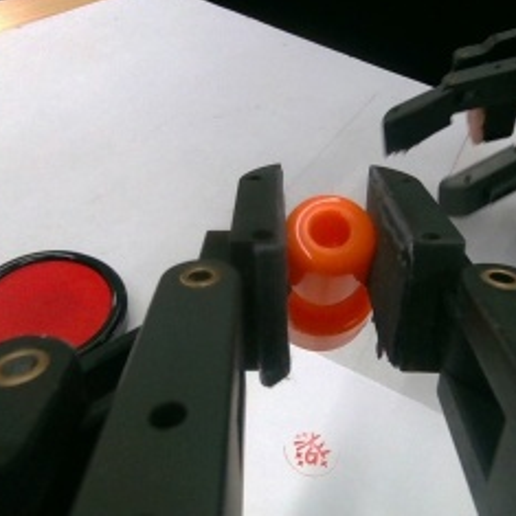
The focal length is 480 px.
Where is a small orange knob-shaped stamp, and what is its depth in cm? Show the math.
Location: (328, 225)
Edge pixels: (330, 196), (330, 348)
Apparent span = 348 - 196 = 152 px
Physical span: about 3.4 cm
Distance = focal length * physical span / apparent span = 480 * 3.4 / 152 = 10.7 cm
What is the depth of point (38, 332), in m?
0.202
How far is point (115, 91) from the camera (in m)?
0.368
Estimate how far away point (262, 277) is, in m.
0.081
